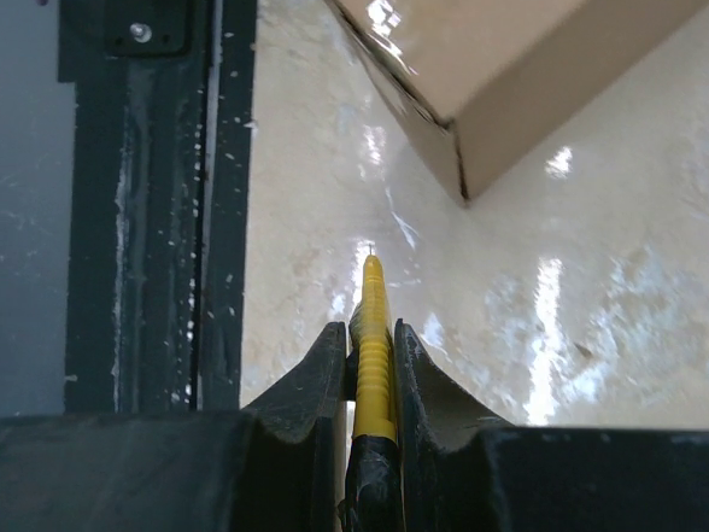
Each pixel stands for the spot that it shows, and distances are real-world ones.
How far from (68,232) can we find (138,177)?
3.02 inches

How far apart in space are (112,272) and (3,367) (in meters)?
0.137

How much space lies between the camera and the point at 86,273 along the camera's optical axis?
382 mm

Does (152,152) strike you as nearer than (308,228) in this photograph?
No

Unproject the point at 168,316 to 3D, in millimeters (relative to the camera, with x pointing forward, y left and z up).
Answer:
(367, 142, -39)

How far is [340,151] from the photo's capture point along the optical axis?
1.095ft

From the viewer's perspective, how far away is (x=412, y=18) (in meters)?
0.133

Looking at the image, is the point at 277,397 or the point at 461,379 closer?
the point at 277,397

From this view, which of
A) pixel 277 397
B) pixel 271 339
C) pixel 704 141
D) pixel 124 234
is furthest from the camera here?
pixel 124 234

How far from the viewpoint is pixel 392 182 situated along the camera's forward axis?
1.062ft

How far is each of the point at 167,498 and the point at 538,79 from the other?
6.58 inches

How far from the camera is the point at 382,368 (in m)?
0.115

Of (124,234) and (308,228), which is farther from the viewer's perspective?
(124,234)

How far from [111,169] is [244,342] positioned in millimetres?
171

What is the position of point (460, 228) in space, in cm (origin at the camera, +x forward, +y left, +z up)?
(31.2, -7.0, 2.5)

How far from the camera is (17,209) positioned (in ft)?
1.312

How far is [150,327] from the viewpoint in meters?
0.371

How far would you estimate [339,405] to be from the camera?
0.093 m

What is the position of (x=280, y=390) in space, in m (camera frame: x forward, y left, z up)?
(0.093, 0.014, -0.024)

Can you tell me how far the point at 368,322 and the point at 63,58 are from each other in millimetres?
389

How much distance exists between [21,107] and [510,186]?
39.4 centimetres

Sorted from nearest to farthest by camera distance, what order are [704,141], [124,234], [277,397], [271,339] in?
[277,397] → [704,141] → [271,339] → [124,234]

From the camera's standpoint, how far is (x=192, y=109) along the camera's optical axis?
0.362 metres
